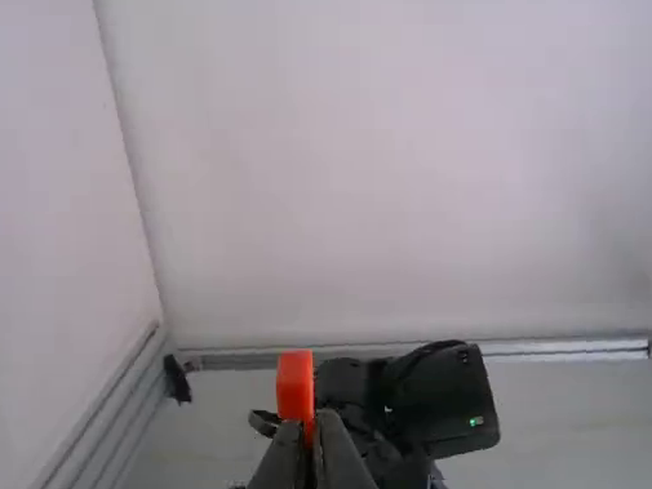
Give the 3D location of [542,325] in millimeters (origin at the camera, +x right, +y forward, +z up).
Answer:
(420, 985, -158)

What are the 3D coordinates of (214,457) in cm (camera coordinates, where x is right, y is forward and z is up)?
(-26.5, 117.5, -50.8)

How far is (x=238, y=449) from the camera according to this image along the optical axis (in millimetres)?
1157

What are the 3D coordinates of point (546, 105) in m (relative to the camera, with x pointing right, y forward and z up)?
(0.363, 0.845, 0.229)

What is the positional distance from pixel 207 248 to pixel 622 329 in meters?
0.82

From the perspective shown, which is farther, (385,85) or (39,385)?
(385,85)

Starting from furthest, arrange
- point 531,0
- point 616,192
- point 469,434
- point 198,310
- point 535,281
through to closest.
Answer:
point 198,310
point 535,281
point 616,192
point 531,0
point 469,434

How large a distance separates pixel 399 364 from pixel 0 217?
0.51 m

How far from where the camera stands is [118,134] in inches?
35.07

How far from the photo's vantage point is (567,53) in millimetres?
815

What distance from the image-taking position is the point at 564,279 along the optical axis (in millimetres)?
951

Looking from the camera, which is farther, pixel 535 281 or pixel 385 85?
pixel 535 281

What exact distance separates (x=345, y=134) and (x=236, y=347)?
1.590 feet

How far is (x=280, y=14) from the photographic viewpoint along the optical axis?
2.700ft

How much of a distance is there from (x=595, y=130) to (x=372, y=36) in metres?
0.40

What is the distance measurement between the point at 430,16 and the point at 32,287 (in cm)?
70.5

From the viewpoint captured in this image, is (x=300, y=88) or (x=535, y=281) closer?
(x=300, y=88)

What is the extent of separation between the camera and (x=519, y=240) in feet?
3.05

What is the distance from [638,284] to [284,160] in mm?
691

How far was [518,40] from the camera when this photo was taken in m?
0.81

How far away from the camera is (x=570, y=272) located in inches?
37.21

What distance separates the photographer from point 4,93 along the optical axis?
601 millimetres

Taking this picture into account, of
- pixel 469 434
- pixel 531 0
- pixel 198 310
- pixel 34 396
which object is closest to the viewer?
pixel 469 434
